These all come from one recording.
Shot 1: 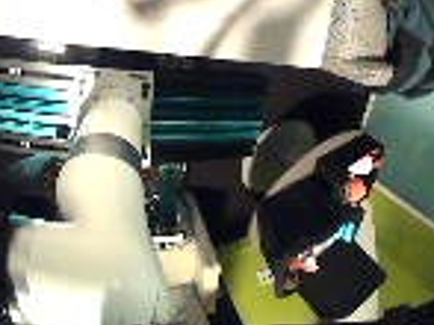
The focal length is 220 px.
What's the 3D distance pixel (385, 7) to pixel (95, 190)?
~123.6 cm
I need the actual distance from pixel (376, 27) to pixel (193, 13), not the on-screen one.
~98.1 cm
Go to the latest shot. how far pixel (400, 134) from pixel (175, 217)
~195.1 cm
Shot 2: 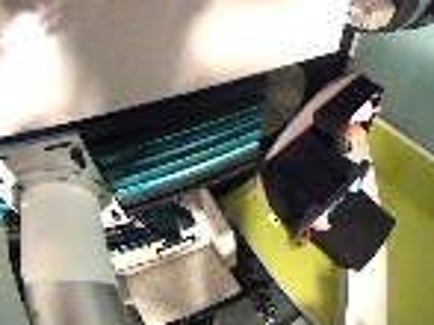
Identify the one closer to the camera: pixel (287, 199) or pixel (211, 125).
pixel (211, 125)
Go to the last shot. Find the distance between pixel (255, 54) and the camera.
~18.2 cm
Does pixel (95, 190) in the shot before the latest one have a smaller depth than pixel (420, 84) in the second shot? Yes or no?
yes
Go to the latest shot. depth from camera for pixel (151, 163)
~29.2 cm
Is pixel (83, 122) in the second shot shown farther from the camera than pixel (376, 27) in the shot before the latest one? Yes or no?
no
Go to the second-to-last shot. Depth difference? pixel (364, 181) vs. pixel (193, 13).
~87.0 cm
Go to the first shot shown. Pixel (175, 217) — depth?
~64.2 cm
